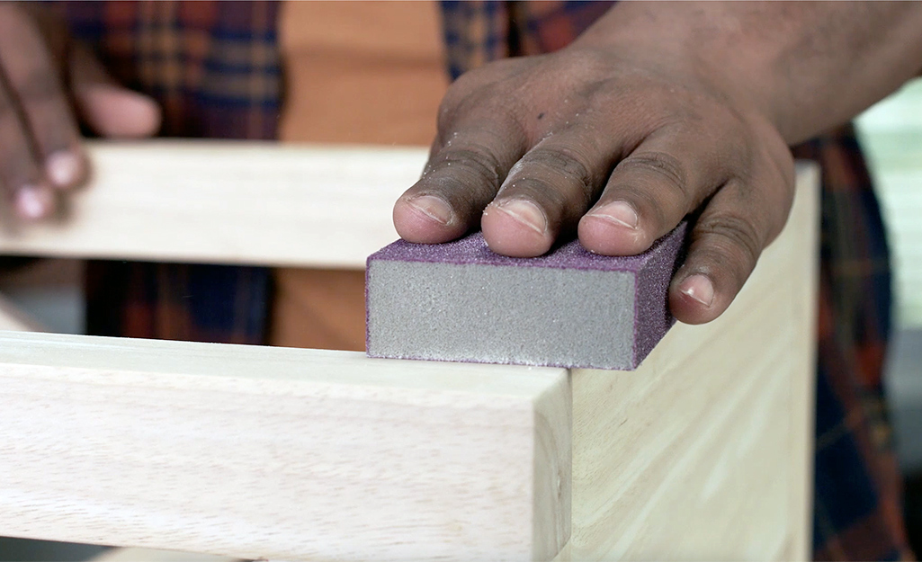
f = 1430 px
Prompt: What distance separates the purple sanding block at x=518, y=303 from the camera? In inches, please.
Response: 14.3

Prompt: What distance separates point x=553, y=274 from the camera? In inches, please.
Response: 14.1

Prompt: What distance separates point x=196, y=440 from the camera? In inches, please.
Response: 14.0

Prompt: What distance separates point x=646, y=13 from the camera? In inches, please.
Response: 20.1

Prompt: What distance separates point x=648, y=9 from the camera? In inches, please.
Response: 20.3

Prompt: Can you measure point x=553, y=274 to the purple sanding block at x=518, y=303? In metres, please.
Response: 0.012

